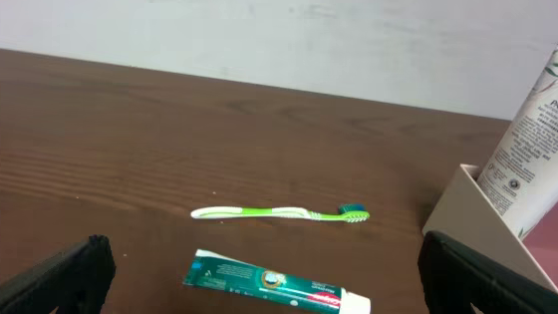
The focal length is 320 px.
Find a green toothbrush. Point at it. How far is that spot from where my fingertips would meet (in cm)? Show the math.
Where the fingertips would meet: at (255, 250), depth: about 9.5 cm
Green toothbrush: at (352, 213), depth: about 34.9 cm
Forward = object depth - fingertip depth = 34.9 - 9.5 = 25.4 cm
Right of the fingertips: about 10.2 cm
Down from the fingertips: about 5.1 cm
Distance = sqrt(forward^2 + right^2 + down^2) = sqrt(25.4^2 + 10.2^2 + 5.1^2) = 27.8 cm
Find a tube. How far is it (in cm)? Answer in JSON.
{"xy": [219, 273], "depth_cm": 26.0}
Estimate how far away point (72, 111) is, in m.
0.451
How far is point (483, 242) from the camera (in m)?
0.251
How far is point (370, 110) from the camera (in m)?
0.589
